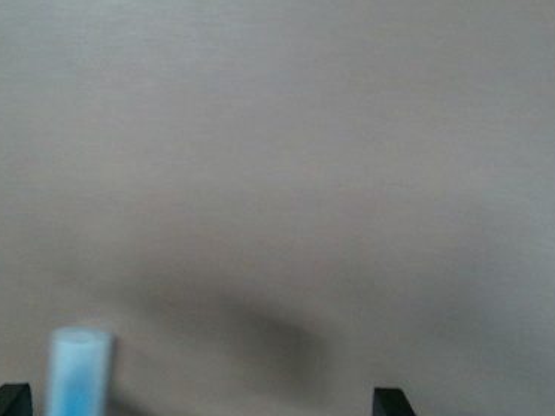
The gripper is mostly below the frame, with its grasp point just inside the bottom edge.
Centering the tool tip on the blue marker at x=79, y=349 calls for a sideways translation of 4 centimeters left.
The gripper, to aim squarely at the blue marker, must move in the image up.
